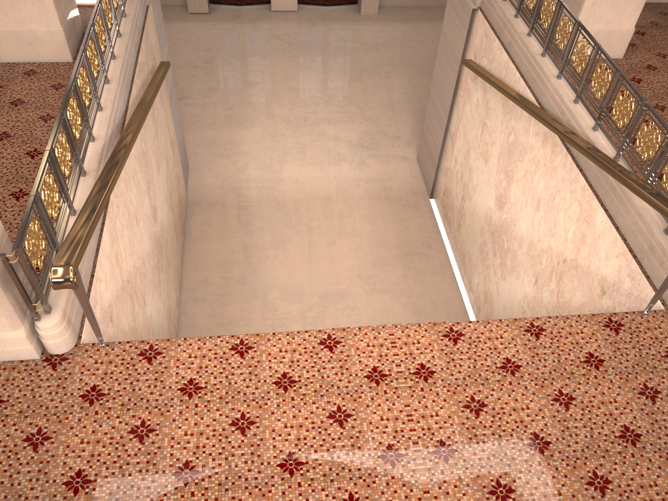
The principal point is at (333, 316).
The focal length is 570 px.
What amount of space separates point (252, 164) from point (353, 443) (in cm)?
742

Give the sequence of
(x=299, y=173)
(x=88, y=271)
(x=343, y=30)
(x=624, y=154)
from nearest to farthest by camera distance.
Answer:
(x=88, y=271) < (x=624, y=154) < (x=299, y=173) < (x=343, y=30)

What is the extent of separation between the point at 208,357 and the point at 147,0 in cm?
516

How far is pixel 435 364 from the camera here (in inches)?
144

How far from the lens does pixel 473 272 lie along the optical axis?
782 centimetres

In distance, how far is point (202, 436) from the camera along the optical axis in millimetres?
3267

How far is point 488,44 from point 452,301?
10.7 feet

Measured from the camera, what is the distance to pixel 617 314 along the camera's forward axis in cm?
402

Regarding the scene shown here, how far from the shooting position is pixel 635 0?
19.7 ft

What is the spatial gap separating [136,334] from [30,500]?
2.33 meters

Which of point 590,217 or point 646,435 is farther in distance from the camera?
point 590,217

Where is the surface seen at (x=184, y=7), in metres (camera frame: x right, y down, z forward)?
(-3.50, -7.22, 13.43)

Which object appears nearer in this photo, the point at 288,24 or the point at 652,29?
the point at 652,29

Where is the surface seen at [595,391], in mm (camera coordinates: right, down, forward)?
(1636, 467, 3598)

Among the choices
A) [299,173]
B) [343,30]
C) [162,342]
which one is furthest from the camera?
[343,30]

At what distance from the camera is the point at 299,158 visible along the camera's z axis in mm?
9941

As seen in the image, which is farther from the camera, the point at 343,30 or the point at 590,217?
the point at 343,30

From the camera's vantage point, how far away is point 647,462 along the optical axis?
3304 mm

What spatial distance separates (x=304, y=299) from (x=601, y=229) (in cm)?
410

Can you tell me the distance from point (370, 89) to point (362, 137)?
171cm

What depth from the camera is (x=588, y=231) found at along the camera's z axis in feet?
16.3

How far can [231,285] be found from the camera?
800 cm

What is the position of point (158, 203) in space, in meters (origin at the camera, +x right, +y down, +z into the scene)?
(-2.01, -1.30, 6.57)
